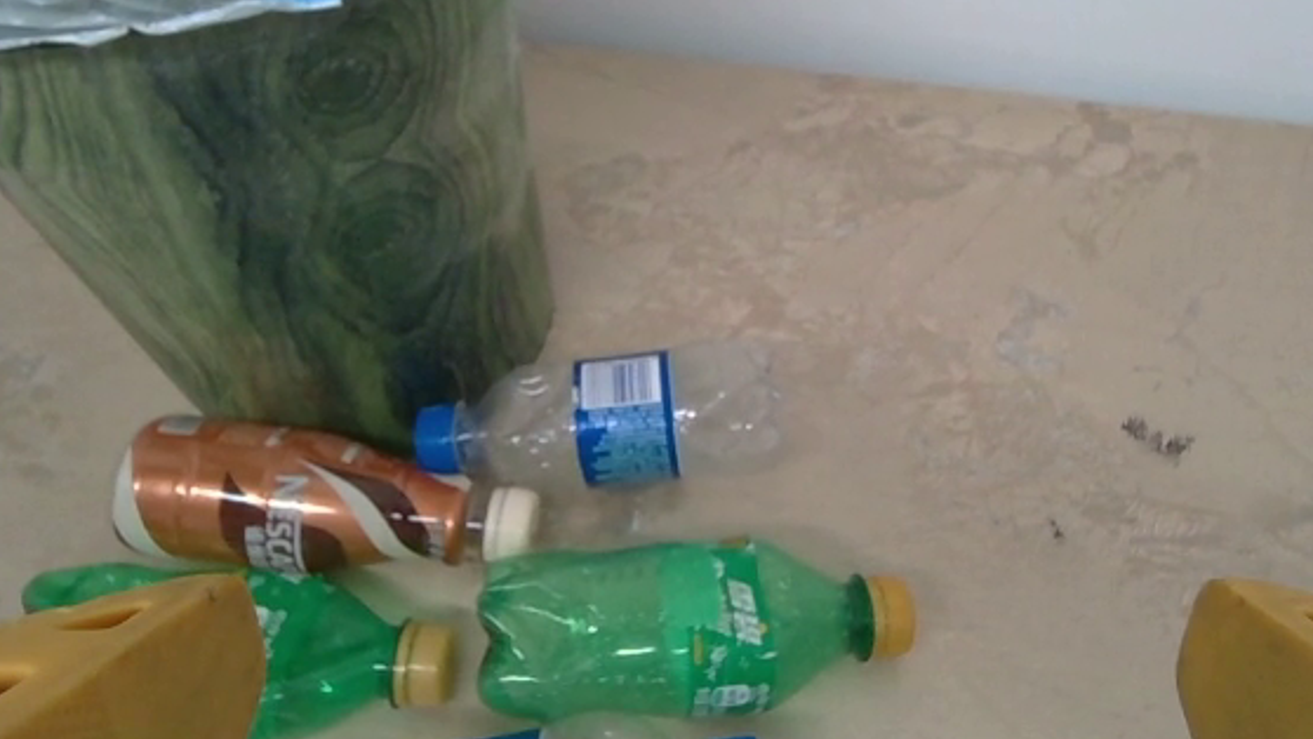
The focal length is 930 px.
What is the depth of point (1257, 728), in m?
0.081
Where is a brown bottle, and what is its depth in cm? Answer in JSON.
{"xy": [285, 500], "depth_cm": 36.3}
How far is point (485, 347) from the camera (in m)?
0.425
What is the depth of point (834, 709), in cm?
35.1
